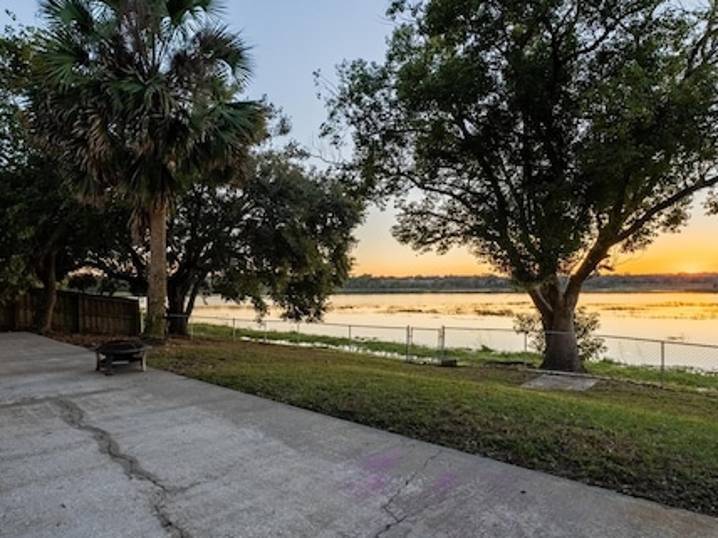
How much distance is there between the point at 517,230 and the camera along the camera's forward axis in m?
9.53

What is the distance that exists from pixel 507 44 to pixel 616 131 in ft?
9.20

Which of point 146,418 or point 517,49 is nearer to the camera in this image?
point 146,418

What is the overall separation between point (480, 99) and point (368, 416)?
6.81m

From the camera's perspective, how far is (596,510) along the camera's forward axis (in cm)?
282

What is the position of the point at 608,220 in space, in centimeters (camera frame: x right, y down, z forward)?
(477, -92, 977)

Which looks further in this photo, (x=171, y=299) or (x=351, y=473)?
(x=171, y=299)

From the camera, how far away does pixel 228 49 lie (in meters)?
8.05

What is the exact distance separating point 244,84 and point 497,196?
558 cm

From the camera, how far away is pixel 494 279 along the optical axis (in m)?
12.1

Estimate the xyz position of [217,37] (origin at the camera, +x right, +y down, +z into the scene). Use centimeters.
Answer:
(-244, -391, 795)

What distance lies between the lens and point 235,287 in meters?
13.1

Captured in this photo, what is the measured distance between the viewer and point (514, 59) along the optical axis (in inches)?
349

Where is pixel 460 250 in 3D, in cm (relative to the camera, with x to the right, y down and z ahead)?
(241, -42, 1186)

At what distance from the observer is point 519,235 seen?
938cm

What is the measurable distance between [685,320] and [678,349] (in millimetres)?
9983

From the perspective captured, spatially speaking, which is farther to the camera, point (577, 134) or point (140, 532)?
point (577, 134)

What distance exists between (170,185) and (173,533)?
672cm

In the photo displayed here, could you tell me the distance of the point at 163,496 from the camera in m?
2.65

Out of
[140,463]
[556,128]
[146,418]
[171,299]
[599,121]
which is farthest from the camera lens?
[171,299]

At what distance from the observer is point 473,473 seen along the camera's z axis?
10.8 ft

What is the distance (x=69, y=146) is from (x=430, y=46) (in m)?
6.55

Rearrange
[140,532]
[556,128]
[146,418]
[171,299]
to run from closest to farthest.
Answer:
[140,532], [146,418], [556,128], [171,299]
